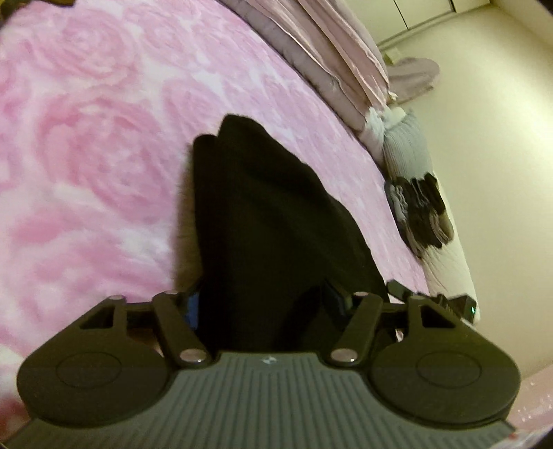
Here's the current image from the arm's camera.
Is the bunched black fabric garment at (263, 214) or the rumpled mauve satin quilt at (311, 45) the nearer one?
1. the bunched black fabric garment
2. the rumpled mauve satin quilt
1
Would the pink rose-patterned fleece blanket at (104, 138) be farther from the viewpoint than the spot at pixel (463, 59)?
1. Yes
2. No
2
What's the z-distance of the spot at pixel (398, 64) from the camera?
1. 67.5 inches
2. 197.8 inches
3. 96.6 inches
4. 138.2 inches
1
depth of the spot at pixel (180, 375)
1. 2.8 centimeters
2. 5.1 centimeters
2
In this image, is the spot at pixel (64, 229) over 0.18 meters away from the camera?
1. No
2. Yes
1
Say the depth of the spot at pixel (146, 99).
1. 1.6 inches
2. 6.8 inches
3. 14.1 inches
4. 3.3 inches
2
